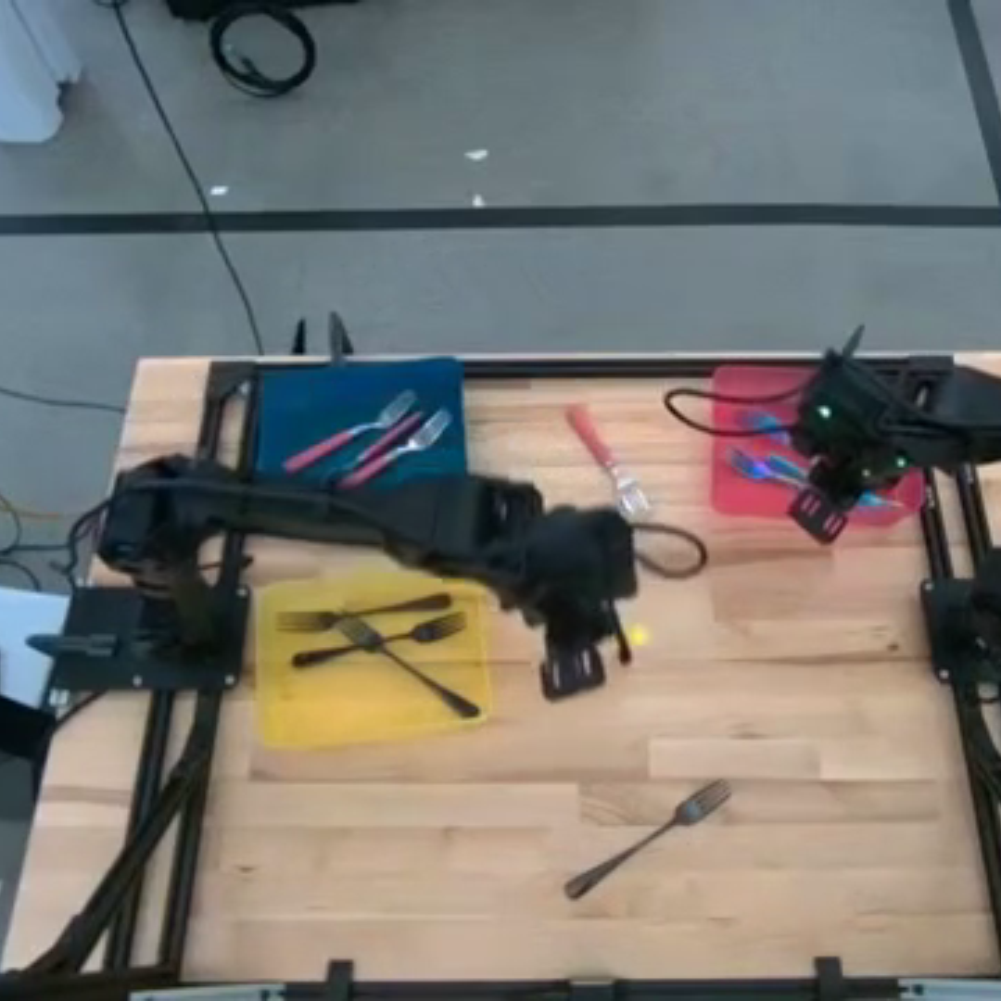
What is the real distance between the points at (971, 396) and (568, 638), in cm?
39.6
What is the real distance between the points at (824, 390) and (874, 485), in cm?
15.5
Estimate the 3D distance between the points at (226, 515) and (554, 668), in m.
0.293
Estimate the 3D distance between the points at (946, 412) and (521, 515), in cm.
36.2
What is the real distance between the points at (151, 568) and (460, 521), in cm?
25.5
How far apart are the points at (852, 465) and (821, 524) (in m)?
0.065
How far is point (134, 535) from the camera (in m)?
0.673
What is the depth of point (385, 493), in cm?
65.6
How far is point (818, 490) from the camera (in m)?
0.893
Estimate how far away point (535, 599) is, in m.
0.741
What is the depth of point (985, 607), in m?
0.918
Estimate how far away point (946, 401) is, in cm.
73.9
